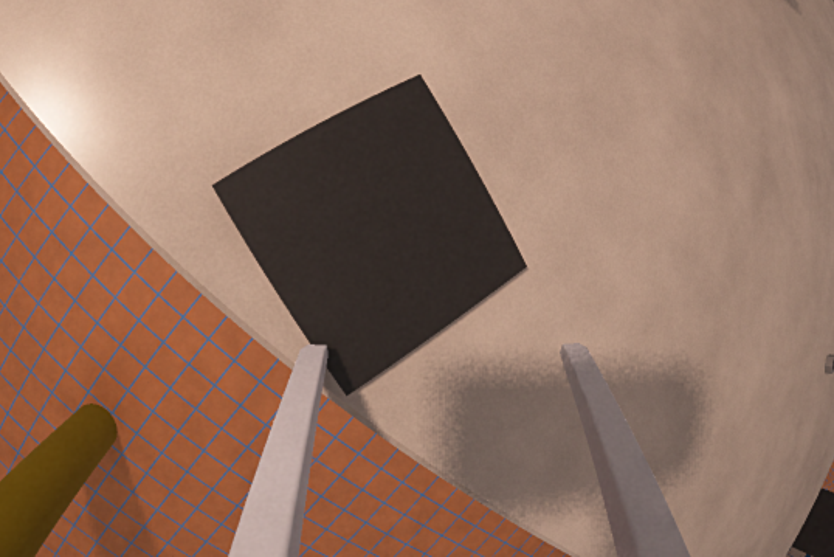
Operator: Distance from the end of the fingers to the nut, please. Give it in cm. Use a full sentence.
Robot: The straight-line distance between the gripper tips and the nut is 32.1 centimeters.
Operator: In the approach direction, what's the distance between the fingertips and the tile (cm)? Use a full sentence.
Robot: The fingertips would draw level with the tile after a forward move of 2.0 centimeters.
Operator: Is the gripper more to the left than the tile is?
Robot: No
Operator: How far in front of the end effector tip, along its axis, is the spot at pixel (676, 343) (cm)? Use a full sentence.
Robot: In the pointing direction, the distance still to close between the jaws and the spot at pixel (676, 343) is 3.1 centimeters.
Operator: How far must I push the gripper forward so the fingertips line up with the spot at pixel (788, 416) (cm)? Use a full sentence.
Robot: Ignoring sideways offset, the spot at pixel (788, 416) is ahead of the fingertips along the tool axis by 3.4 centimeters.
Operator: Along the direction of approach, how far does the spot at pixel (658, 104) lie ahead of the tips (cm)? Use a full sentence.
Robot: Along the gripper's pointing direction, the spot at pixel (658, 104) lies ahead of the fingertips by 7.7 centimeters.
